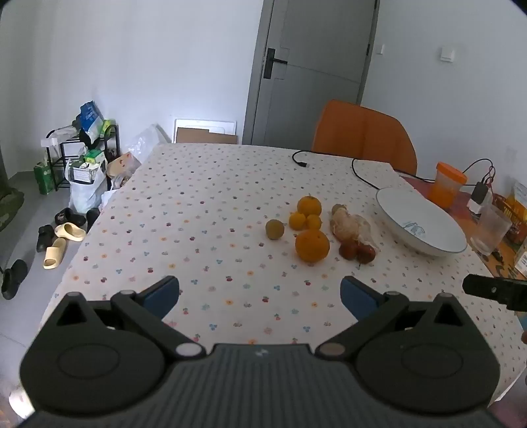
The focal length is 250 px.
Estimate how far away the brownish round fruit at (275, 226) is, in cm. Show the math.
True size ≈ 2.7 cm
Edges: (275, 219), (275, 239)
Apparent size = 239 - 219 = 20 px
Distance from the camera = focal length · true size / apparent size = 250 · 2.7 / 20 = 33.8 cm
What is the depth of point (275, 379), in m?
0.049
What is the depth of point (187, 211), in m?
0.356
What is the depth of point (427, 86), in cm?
99.2
